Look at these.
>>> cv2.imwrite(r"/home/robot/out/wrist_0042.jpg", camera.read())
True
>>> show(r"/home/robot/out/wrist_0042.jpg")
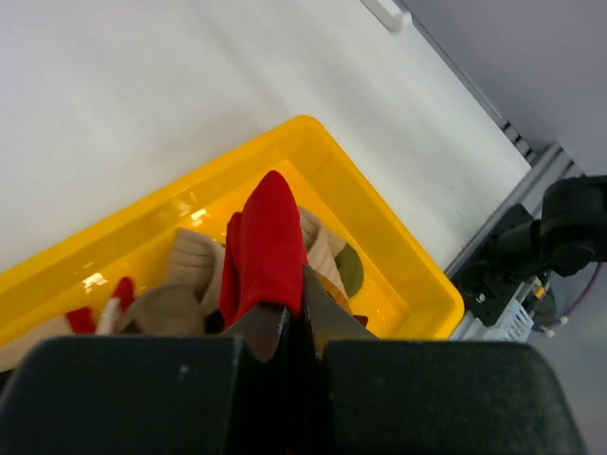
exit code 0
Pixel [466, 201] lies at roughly 501 millimetres from the camera.
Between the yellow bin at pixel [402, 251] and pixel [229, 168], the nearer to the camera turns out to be pixel [229, 168].
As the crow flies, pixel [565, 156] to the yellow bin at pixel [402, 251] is 478 millimetres.
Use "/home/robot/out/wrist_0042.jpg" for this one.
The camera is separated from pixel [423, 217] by 458 millimetres.
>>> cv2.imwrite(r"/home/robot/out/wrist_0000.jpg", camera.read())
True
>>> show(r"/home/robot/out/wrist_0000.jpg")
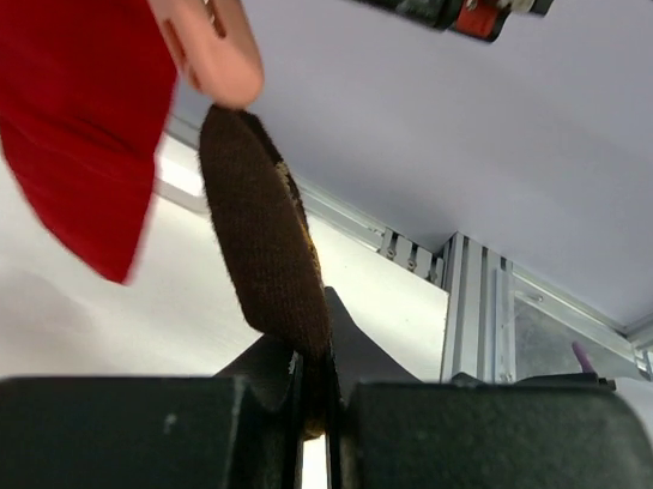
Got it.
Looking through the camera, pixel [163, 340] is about 367 millimetres away.
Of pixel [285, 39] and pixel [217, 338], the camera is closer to pixel [217, 338].
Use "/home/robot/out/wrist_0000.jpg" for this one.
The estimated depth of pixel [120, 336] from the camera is 355 millimetres.
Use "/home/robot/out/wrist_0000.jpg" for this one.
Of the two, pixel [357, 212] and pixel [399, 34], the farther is pixel [357, 212].
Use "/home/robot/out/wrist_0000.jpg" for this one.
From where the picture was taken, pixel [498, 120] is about 517 millimetres away.
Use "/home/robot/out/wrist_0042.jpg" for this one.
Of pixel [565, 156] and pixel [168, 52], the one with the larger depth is pixel [565, 156].
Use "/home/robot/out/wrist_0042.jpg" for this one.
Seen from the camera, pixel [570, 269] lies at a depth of 391 millimetres.
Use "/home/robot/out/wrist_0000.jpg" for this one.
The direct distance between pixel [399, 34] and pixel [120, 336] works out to 389 millimetres.
